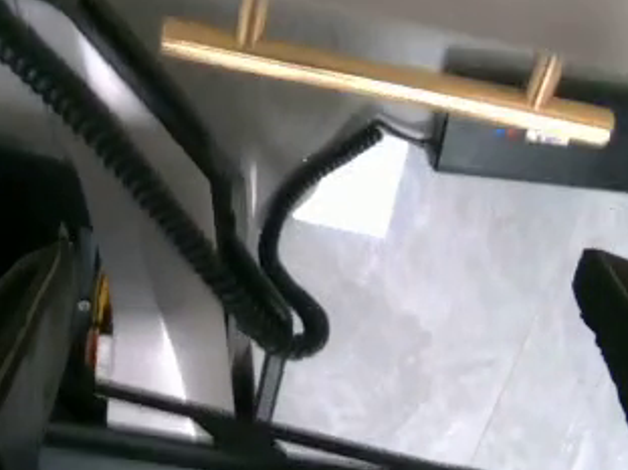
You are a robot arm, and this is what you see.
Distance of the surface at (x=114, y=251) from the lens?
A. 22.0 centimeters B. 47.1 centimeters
B.
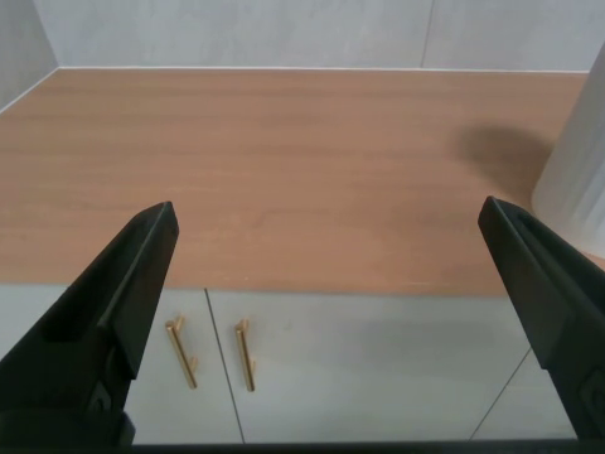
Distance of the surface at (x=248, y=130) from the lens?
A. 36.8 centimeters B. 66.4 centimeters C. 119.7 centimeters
B.
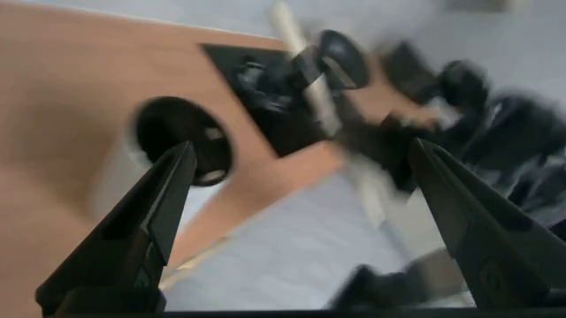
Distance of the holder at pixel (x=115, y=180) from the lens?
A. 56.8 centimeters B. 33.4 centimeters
B.
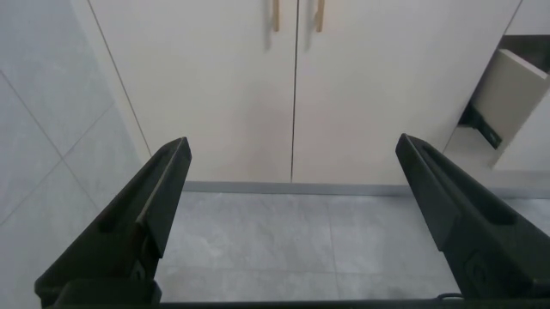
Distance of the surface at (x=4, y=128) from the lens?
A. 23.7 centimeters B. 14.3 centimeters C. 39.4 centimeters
C.
